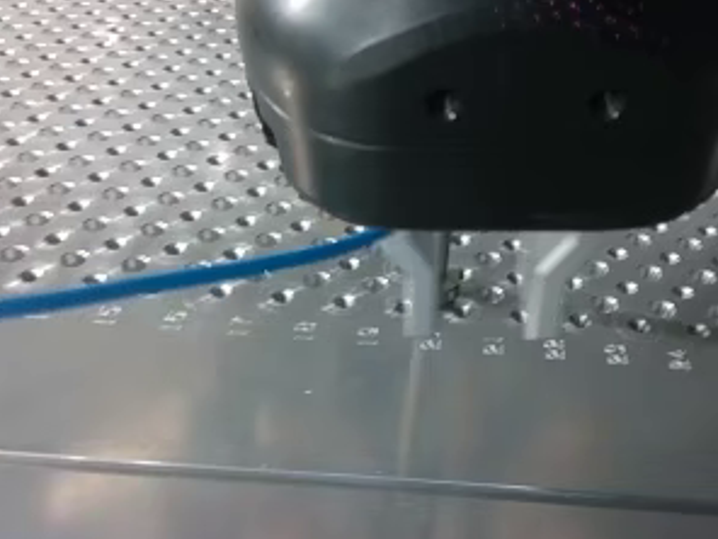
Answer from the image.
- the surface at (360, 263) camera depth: 0.260 m
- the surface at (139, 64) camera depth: 0.375 m
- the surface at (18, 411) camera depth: 0.205 m
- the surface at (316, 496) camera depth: 0.186 m
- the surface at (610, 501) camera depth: 0.186 m
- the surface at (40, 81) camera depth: 0.356 m
